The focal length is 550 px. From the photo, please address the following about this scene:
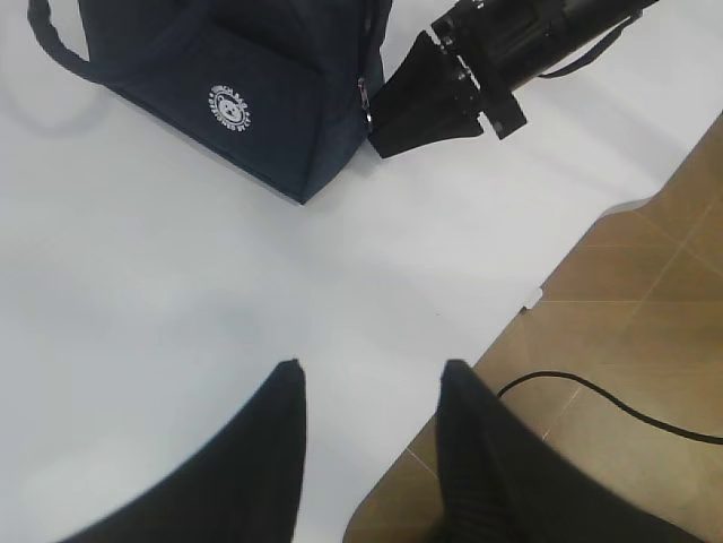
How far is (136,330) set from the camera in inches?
14.95

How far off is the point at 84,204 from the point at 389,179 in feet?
0.77

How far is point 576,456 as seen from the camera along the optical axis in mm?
1106

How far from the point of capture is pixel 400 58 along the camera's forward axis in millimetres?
521

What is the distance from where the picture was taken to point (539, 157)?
18.98 inches

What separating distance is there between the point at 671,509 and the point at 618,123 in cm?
91.1

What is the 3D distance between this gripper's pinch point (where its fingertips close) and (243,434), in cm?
4.0

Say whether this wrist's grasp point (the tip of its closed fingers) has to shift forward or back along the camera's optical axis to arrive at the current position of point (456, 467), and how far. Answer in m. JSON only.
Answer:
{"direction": "back", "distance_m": 0.022}

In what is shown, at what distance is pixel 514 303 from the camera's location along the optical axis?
41.4cm

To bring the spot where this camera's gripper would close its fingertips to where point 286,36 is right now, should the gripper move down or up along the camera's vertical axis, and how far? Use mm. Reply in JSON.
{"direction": "up", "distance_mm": 149}

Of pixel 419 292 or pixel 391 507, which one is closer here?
pixel 419 292

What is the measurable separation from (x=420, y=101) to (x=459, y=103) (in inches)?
1.07

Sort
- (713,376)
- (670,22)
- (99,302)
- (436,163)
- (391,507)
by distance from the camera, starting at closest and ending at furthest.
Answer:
(99,302)
(436,163)
(670,22)
(391,507)
(713,376)

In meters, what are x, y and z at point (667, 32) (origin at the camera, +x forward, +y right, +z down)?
(0.575, 0.313, -0.226)

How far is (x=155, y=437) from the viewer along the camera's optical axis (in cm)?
35.0

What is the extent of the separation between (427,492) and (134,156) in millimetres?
847

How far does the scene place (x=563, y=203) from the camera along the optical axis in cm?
46.2

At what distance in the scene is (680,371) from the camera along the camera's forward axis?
1.21 metres

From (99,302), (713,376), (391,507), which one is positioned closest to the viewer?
(99,302)

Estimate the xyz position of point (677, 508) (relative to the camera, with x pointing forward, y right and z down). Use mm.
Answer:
(1082, 609, 493)

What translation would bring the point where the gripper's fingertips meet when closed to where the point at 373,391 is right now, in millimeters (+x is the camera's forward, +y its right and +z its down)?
(255, 5, 58)

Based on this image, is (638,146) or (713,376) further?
(713,376)

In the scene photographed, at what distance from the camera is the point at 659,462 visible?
111.8cm

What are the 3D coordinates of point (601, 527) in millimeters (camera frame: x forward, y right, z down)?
(63, 27, 31)

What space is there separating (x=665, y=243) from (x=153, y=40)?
4.331 feet

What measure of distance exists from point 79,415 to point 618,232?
50.69 inches

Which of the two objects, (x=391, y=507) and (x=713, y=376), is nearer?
(x=391, y=507)
